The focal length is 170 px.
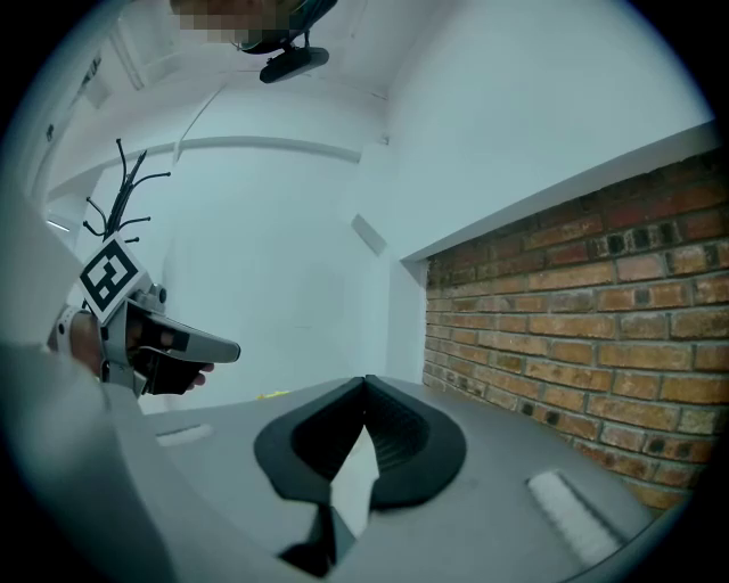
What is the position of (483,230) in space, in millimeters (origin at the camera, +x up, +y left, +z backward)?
(184, -369, -457)

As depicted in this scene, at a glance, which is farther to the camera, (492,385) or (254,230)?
(254,230)

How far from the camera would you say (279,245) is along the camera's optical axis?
80.0cm

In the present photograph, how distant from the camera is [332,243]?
885mm

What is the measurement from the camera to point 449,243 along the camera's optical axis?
57.8 cm

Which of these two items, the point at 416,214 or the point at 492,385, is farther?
the point at 416,214

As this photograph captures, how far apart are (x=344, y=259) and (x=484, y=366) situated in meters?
0.779

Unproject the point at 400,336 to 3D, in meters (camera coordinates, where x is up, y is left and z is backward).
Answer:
(-0.220, -0.169, -0.787)

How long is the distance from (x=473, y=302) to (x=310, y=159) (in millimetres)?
1165

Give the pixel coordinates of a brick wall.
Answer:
[591, 285]

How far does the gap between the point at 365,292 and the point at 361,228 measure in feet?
1.105

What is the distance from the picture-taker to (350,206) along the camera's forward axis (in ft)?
3.074

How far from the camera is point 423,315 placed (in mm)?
829

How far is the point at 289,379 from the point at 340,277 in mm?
572

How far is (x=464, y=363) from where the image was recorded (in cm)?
56.3

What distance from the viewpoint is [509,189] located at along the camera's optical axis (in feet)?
0.990

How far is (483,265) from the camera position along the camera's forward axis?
53.4 centimetres

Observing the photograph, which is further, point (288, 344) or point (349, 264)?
point (349, 264)
